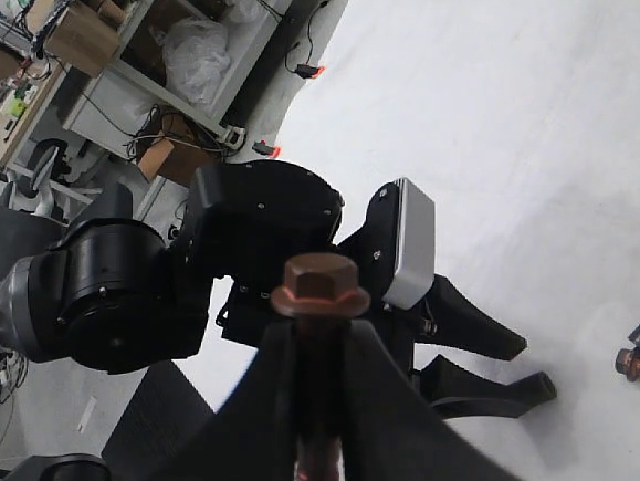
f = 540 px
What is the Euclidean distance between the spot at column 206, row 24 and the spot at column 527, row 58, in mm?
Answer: 2157 millimetres
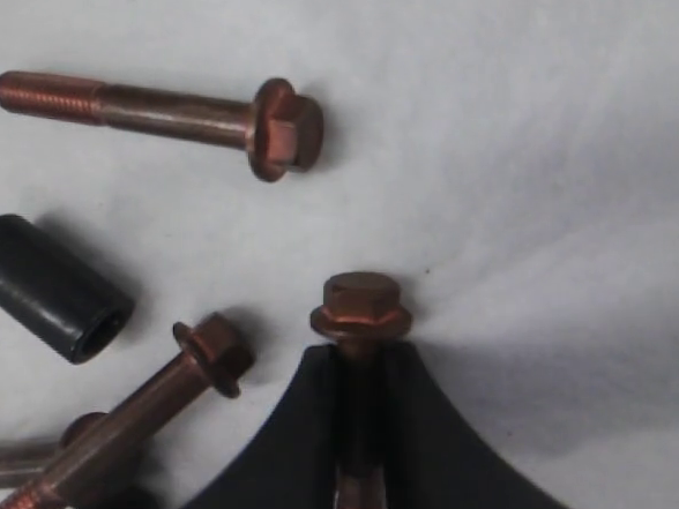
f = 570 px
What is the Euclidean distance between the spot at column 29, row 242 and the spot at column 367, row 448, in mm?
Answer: 85 millimetres
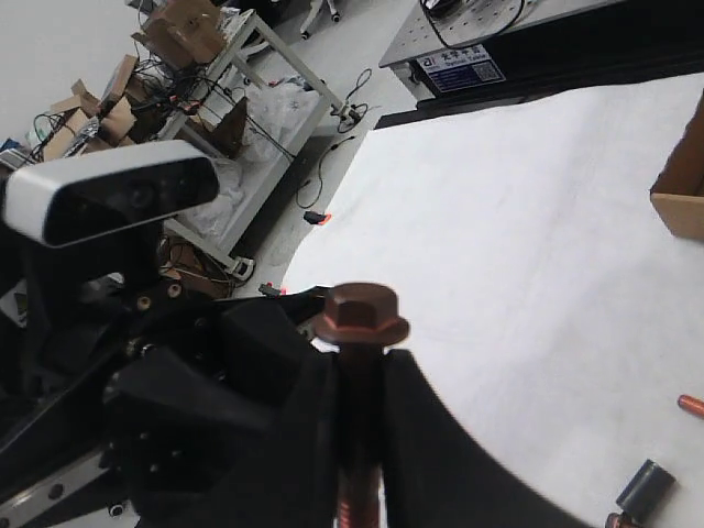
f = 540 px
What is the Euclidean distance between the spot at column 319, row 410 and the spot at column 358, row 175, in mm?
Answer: 709 millimetres
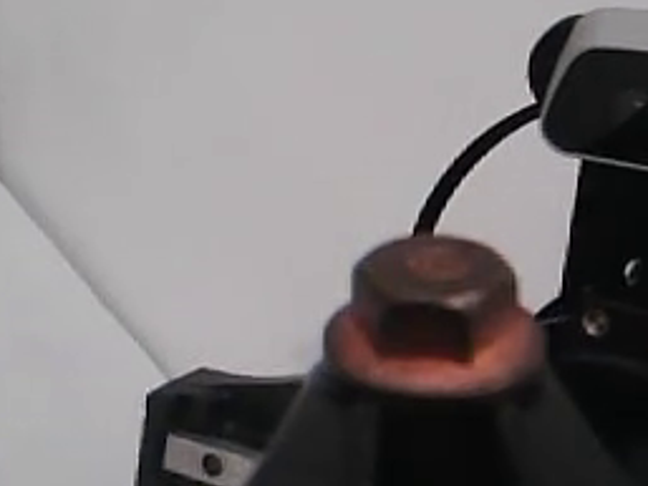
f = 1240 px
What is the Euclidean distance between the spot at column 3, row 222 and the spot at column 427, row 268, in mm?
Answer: 859 millimetres
